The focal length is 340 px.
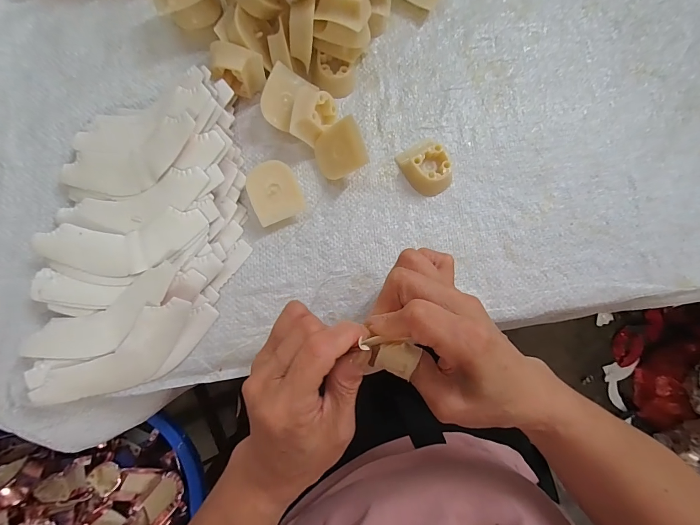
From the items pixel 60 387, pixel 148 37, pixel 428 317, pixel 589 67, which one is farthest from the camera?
pixel 589 67

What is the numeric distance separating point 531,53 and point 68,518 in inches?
25.08

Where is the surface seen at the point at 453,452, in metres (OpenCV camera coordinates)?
(0.095, 0.174, 0.309)

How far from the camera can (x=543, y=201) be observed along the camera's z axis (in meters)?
0.299

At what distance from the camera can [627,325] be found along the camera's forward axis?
1.039 metres

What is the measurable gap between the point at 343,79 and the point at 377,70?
0.126ft

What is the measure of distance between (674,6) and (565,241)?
0.275 meters

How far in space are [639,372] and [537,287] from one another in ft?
3.507

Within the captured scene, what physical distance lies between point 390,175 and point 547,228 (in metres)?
0.145

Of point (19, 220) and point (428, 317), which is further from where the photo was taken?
point (19, 220)

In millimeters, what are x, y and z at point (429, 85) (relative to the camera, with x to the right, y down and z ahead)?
(72, -161, 307)

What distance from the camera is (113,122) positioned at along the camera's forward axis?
26.2 centimetres

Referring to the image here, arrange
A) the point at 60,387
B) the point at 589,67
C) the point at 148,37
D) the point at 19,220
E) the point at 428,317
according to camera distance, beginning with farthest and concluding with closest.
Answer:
the point at 589,67 > the point at 148,37 > the point at 19,220 > the point at 60,387 > the point at 428,317

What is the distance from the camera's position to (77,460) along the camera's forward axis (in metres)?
0.354

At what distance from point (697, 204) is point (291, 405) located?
396mm

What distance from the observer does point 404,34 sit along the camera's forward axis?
312 mm

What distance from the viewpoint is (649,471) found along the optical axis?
0.685 ft

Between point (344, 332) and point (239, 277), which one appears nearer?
point (344, 332)

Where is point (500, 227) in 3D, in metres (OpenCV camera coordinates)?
(0.131, -0.030, 0.293)

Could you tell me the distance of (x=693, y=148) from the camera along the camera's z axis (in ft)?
1.039

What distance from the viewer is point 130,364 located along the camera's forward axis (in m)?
0.243

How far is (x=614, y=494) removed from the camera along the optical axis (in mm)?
208
